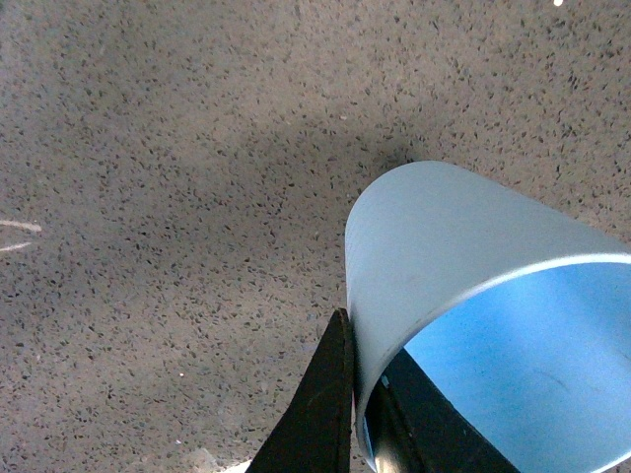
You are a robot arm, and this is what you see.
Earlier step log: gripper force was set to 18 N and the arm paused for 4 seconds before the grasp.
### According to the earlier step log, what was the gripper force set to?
The gripper force was set to 18 N.

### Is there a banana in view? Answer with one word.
No

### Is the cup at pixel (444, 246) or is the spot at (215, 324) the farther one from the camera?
spot at (215, 324)

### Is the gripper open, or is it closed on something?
The gripper is closed on the rim of a light blue cup.

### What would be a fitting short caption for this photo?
Gripper holding a light blue cup

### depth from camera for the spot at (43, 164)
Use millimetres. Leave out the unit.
198

